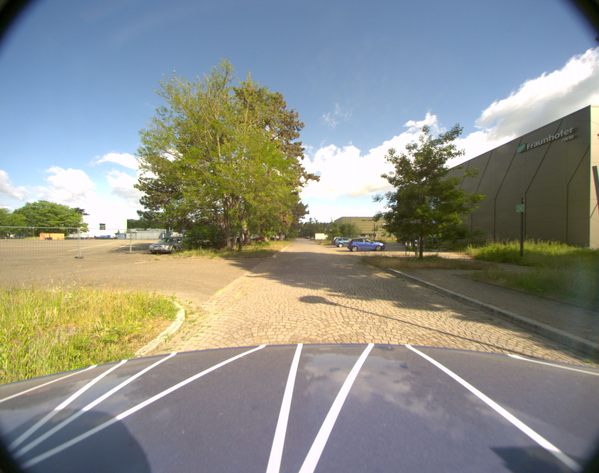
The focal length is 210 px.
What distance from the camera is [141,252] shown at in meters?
20.3

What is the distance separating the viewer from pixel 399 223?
41.4ft

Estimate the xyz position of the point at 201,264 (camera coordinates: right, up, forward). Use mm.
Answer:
(-5817, -1503, 12383)

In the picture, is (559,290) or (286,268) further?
(286,268)

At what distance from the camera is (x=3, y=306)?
3303 mm

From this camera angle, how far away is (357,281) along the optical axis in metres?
7.82

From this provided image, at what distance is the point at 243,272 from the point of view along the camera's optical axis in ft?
32.4

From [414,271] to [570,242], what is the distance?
14.9 meters

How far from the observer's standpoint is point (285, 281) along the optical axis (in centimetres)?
776

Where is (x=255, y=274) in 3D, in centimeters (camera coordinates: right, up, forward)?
(-212, -163, 977)

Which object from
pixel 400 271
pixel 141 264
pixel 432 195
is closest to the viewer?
pixel 400 271

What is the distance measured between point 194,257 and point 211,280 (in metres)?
7.66

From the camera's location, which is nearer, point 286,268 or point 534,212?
point 286,268

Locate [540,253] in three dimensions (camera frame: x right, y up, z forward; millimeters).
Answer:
(14354, -893, 12608)

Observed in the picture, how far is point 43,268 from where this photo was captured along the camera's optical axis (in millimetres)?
10399

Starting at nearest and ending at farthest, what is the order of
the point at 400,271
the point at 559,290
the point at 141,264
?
the point at 559,290
the point at 400,271
the point at 141,264

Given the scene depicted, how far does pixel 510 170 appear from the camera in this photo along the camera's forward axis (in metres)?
19.1

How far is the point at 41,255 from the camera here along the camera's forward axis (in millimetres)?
16405

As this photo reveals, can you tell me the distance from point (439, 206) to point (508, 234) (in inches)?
518

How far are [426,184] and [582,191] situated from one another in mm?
12271

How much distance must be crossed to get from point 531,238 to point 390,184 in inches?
567

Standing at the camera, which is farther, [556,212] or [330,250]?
[330,250]

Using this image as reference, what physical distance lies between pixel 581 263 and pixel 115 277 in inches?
799
